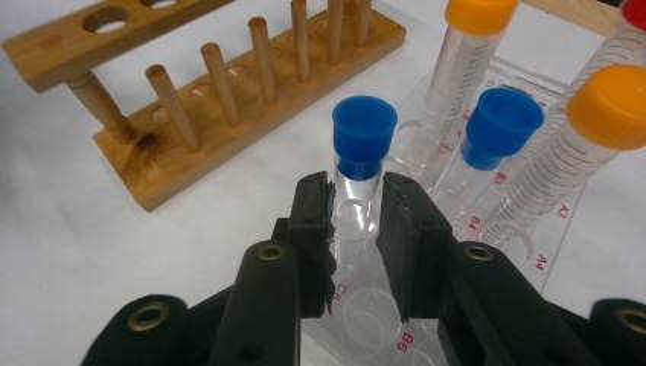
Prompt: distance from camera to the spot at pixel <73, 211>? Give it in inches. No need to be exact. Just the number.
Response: 8

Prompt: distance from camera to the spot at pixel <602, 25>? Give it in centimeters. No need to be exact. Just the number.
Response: 33

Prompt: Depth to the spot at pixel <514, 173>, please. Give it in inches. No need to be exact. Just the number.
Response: 5

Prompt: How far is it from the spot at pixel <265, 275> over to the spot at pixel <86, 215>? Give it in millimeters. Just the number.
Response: 193

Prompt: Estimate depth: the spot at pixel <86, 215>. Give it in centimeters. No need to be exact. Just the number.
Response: 20

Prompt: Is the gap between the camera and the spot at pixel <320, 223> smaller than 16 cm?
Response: yes

